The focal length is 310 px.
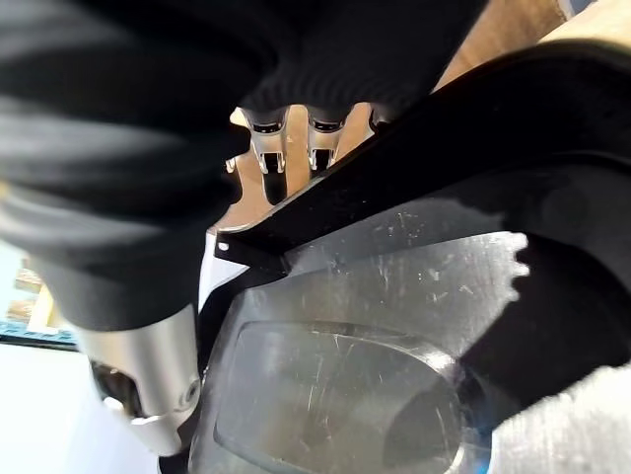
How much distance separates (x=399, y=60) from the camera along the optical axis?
0.211 feet

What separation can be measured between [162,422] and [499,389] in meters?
0.12

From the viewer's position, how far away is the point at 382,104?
81 mm

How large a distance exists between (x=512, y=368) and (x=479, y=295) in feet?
0.15

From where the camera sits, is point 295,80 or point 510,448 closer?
point 295,80

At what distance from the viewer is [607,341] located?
7.4 centimetres

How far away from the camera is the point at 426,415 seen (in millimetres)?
98

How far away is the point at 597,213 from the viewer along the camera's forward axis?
0.08 metres

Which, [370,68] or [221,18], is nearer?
[221,18]

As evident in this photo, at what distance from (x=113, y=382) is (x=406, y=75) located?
0.307ft

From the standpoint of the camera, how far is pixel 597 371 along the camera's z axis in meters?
0.10

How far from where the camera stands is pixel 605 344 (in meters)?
0.07

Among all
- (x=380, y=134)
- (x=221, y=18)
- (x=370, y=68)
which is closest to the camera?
(x=221, y=18)

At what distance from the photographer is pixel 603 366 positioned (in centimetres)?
7.5

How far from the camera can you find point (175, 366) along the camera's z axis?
0.07 metres

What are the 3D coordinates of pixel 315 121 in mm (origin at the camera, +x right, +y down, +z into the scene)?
(5, -46, 110)

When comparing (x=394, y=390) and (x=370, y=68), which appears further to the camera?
(x=394, y=390)

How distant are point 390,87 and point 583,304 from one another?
0.07 meters

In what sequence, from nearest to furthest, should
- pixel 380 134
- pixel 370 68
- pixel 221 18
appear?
pixel 221 18 → pixel 370 68 → pixel 380 134

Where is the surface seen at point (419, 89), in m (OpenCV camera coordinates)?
(0.028, -0.039, 0.075)

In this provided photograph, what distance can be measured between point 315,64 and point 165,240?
45 millimetres

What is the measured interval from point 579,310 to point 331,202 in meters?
0.09

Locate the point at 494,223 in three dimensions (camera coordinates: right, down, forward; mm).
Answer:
(61, -9, 99)
